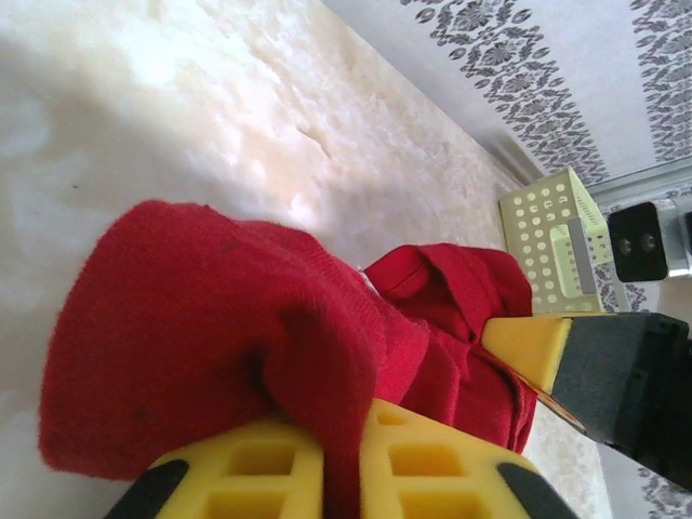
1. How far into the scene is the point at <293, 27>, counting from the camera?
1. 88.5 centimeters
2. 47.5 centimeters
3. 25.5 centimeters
3.
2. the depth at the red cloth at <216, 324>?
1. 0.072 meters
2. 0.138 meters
1.
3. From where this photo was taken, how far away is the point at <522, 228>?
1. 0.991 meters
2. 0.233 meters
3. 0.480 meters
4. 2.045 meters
3.
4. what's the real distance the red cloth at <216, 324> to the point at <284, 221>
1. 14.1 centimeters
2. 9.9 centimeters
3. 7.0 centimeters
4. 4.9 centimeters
1.
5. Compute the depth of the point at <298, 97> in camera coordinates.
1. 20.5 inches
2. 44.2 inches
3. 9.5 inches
3.
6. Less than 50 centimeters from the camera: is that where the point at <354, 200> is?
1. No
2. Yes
2.
